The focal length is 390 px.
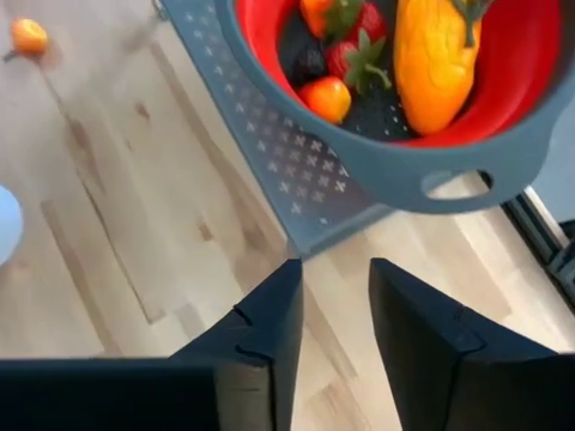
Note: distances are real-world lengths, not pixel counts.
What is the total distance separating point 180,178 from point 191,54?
14.6 cm

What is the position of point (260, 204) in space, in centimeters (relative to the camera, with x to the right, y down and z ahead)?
(-2.6, -1.1, 38.9)

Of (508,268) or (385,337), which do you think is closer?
(385,337)

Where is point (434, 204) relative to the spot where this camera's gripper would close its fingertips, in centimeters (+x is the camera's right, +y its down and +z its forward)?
(4.9, -2.3, 6.1)

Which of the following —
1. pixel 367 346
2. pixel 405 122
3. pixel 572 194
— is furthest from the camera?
pixel 572 194

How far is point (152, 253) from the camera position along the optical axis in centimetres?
37.7

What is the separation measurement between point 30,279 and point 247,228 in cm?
20.3

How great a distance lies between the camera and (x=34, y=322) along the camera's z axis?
0.362 m

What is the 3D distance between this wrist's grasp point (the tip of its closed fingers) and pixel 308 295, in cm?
26.9

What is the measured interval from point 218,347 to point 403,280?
0.150 feet

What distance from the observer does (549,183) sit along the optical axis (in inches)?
50.95

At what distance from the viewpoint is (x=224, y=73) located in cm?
27.0

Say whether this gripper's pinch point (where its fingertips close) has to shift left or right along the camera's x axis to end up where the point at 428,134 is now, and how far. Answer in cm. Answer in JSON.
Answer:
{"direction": "right", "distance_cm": 6.9}

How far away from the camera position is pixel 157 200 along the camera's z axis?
38.9 cm

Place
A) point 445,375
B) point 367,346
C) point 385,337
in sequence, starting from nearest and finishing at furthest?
point 445,375
point 385,337
point 367,346

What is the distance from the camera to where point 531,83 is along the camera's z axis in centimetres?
21.0

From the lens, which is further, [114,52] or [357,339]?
[114,52]

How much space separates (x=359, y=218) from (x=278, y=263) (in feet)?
0.475

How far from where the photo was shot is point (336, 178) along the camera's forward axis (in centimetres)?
25.4

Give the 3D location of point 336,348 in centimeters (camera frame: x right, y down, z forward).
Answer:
(4.5, 12.3, 36.0)

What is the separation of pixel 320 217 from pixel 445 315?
0.589 feet

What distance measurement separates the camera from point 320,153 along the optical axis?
25.8cm

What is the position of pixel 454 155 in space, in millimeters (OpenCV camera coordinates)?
(75, -27, 172)

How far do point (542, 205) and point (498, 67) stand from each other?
221 millimetres

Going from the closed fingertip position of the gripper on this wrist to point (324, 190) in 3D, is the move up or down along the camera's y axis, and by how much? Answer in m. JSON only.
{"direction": "up", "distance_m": 0.034}

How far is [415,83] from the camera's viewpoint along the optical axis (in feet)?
0.719

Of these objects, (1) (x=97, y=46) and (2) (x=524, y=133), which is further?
(1) (x=97, y=46)
